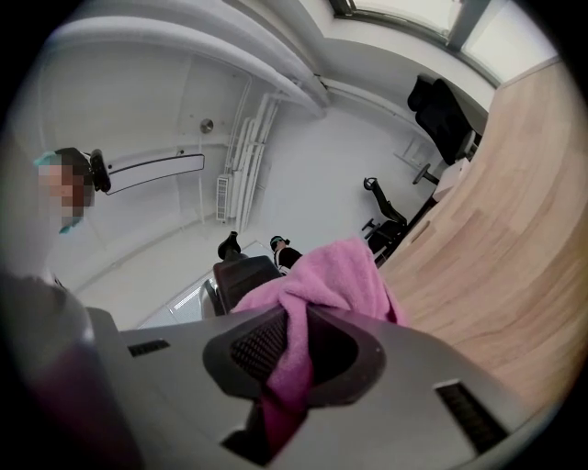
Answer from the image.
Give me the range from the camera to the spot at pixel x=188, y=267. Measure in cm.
211.3 cm
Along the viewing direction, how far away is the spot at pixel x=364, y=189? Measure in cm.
185.8 cm
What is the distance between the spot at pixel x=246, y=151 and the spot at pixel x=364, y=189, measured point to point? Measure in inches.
75.7 in
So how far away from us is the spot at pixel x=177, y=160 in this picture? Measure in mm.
1193 mm
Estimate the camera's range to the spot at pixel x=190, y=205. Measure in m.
2.301 m
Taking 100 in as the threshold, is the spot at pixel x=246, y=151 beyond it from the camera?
nope
